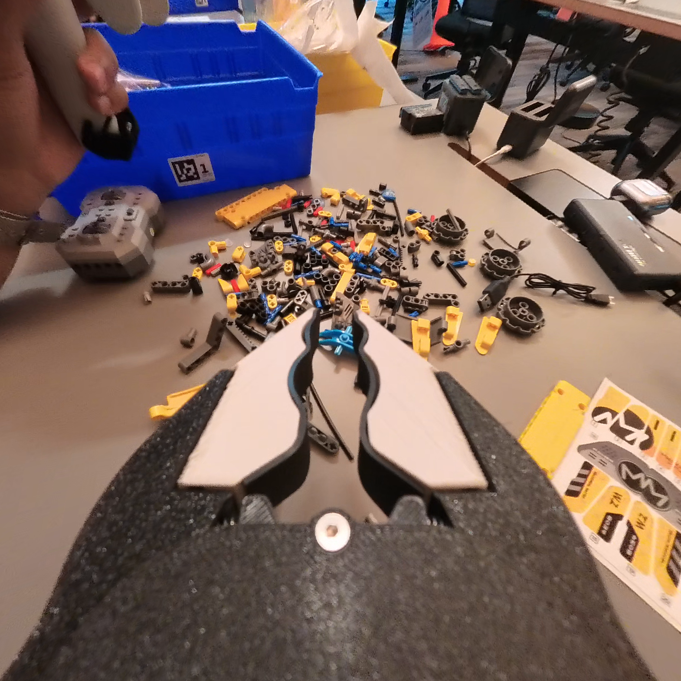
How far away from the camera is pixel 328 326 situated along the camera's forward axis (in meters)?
0.256

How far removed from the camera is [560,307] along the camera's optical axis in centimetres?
28.3

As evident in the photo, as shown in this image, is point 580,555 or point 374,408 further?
point 374,408

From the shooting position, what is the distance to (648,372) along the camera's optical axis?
0.814 ft

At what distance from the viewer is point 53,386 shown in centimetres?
21.0

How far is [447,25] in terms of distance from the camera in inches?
80.71

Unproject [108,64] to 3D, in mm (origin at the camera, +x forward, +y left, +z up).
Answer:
(187, 146, 173)

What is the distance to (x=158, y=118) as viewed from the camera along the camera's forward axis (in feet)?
0.888

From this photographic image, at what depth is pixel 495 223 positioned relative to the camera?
1.152 feet

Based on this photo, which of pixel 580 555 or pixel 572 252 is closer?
pixel 580 555

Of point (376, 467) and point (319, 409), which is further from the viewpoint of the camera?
point (319, 409)

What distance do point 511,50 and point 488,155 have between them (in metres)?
2.039

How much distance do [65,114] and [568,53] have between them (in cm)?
503.2

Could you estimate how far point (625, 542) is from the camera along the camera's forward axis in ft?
0.587

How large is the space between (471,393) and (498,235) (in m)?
0.203

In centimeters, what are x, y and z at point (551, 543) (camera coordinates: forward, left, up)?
(5.4, -3.8, -3.7)

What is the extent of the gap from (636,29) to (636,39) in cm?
8.2

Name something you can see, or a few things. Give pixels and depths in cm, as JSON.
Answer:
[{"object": "worktop", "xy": [79, 371], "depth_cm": 21.8}]
